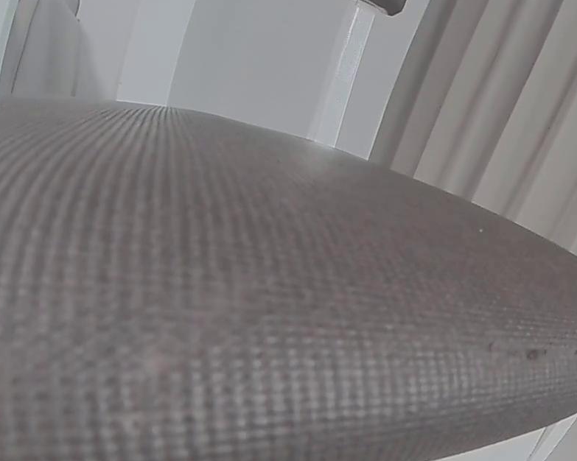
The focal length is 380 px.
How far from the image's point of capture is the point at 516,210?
131.1cm

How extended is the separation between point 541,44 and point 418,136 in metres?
0.72

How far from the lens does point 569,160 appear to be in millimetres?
1168

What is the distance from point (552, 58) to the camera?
1.26 m

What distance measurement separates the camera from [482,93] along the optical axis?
1.56 m

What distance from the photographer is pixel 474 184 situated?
5.007ft

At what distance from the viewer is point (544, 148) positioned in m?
1.26

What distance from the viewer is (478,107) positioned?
1.56 metres

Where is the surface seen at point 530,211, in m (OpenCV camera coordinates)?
(0.870, -0.120, 1.252)

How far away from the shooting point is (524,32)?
1.41m

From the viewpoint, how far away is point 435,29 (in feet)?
6.24

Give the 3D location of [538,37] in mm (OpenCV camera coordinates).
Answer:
(922, -874, 1348)

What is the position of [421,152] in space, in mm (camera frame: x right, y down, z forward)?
(624, -404, 1845)
